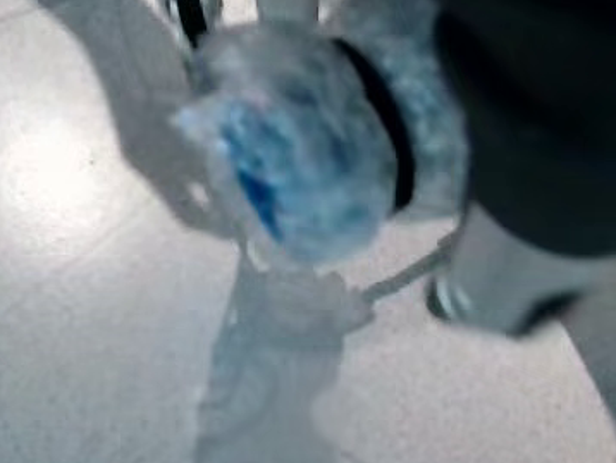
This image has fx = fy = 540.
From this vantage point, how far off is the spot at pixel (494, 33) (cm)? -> Estimated at 9.8 cm.
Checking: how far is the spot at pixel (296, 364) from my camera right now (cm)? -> About 39.4 cm.
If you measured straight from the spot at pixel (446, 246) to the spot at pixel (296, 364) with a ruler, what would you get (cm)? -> 15.6 cm
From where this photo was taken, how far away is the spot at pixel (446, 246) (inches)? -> Somewhere near 17.3 in.
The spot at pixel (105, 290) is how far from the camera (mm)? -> That's 373 mm.
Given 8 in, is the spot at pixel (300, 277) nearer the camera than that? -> no
